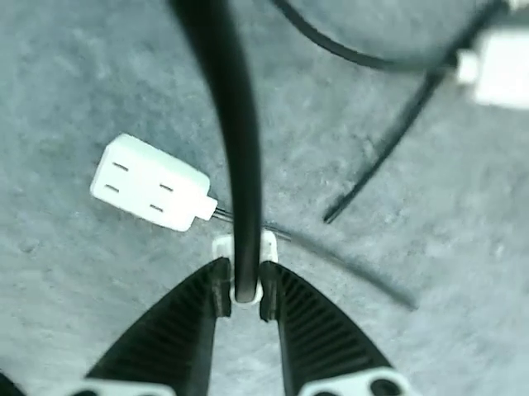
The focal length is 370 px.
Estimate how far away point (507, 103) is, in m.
0.165
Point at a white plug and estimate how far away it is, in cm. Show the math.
Location: (142, 181)
Endpoints: (101, 161), (213, 213)
Size in pixels = √((213 − 101)² + (213 − 161)²) = 123 px
Actual size ≈ 5.5 cm
Depth = focal length × actual size ÷ size in pixels = 370 × 5.5 ÷ 123 = 16.5 cm
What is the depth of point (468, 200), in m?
0.199
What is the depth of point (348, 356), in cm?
8.5
